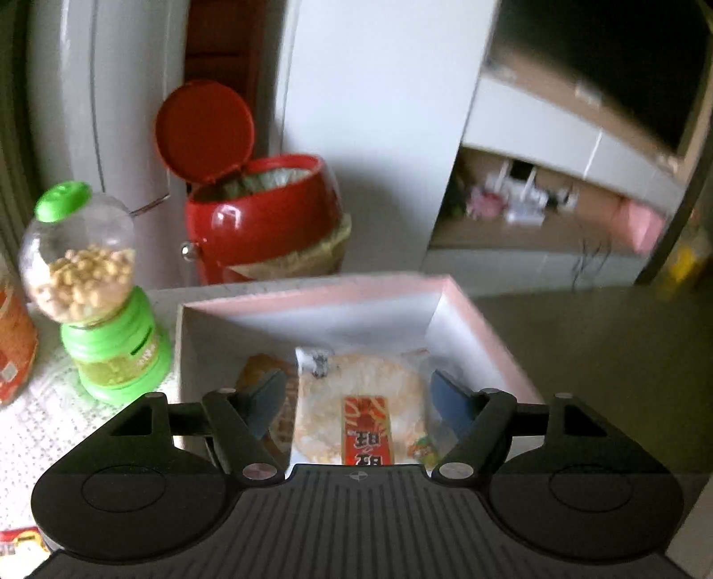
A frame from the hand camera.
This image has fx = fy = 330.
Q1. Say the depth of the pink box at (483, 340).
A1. 22.5 centimetres

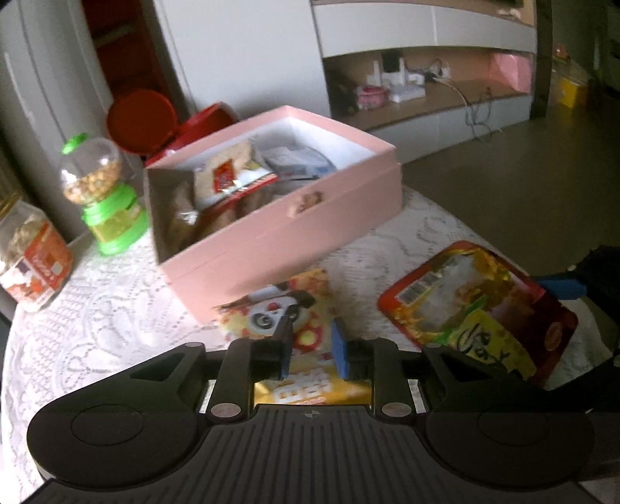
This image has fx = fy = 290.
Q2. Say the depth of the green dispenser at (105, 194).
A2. 27.3 centimetres

